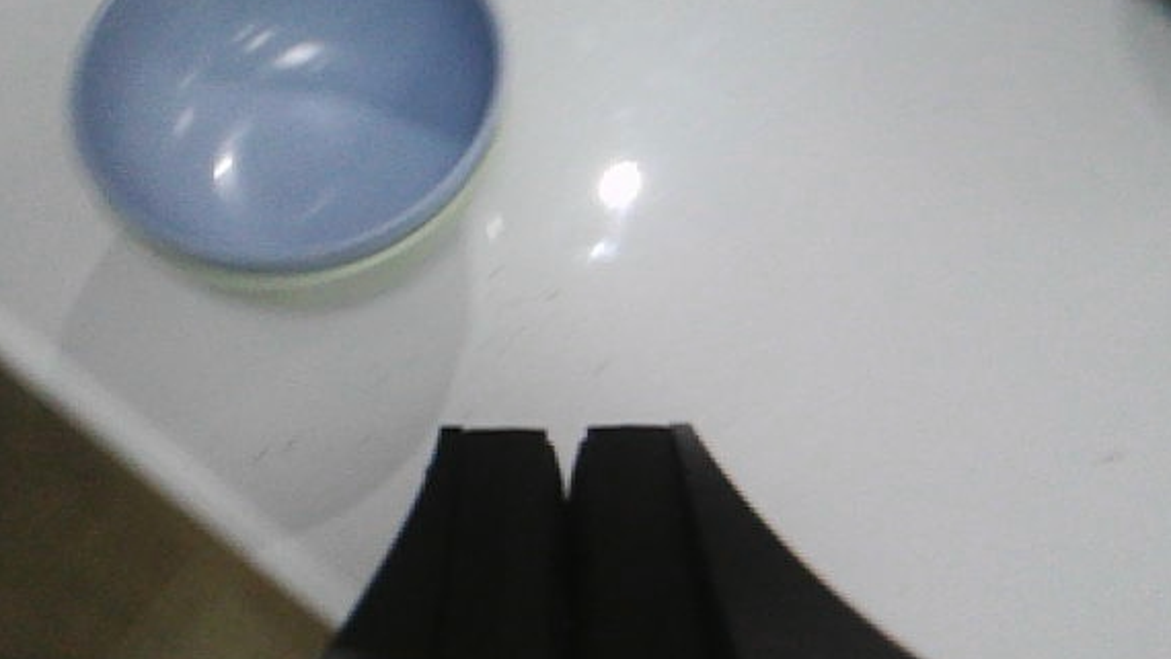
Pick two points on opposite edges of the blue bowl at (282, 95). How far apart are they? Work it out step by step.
Real span ≈ 13.1 cm
Opposite edges: (72, 88), (496, 88)
Span in pixels = 496 − 72 = 424 px
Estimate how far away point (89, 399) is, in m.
0.339
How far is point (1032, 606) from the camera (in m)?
0.321
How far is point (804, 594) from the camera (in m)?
0.082
